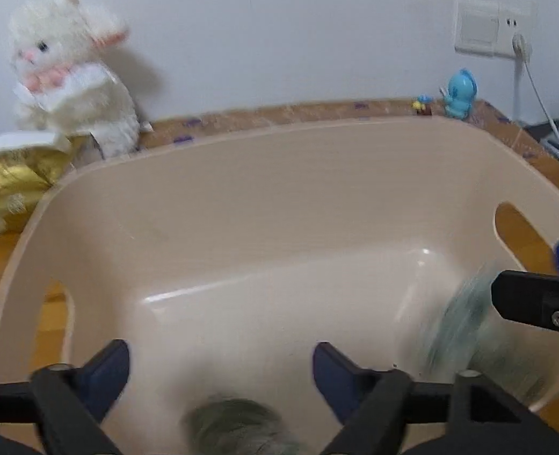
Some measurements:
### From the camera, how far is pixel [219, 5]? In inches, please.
about 19.0 inches

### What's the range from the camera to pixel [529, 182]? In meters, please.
about 0.222 meters

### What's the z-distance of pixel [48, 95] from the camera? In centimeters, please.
about 38.8 centimeters

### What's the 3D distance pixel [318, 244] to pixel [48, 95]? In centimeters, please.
about 34.4 centimeters

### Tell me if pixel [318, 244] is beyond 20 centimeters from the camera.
yes

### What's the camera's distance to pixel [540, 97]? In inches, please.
about 25.7 inches

